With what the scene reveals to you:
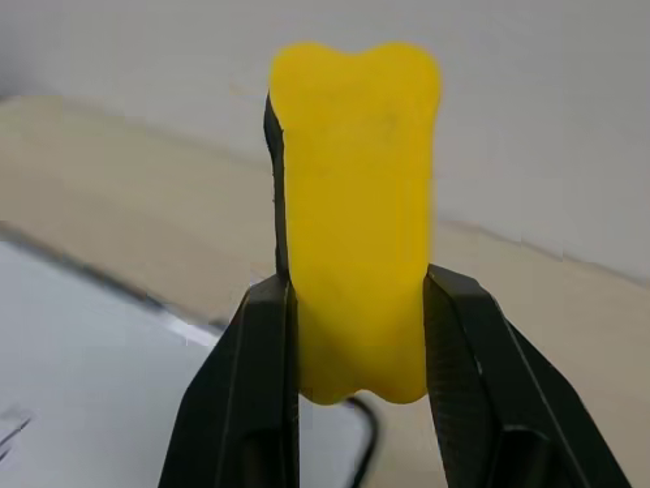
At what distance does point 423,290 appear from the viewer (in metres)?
0.092

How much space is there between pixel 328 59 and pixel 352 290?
43 mm

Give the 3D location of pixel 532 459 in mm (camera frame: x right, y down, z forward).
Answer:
(25, 27, 64)

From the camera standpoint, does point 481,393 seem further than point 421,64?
No

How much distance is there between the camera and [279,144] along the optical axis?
0.098m

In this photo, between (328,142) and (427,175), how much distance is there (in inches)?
0.77

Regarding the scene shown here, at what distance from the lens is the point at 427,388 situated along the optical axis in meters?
0.092

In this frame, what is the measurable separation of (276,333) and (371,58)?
0.055m

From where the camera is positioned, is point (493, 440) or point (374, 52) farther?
point (374, 52)

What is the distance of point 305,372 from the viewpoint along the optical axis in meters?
0.090

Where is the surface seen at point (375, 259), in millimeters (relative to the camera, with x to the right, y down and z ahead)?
(9, 3, 92)

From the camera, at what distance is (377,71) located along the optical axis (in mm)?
96

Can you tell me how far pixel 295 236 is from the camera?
9.2 cm

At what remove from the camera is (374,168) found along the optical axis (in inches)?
3.69

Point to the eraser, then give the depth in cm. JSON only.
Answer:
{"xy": [354, 191], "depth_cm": 9.3}

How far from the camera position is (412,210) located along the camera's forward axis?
9.4 cm

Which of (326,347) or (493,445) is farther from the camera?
(326,347)
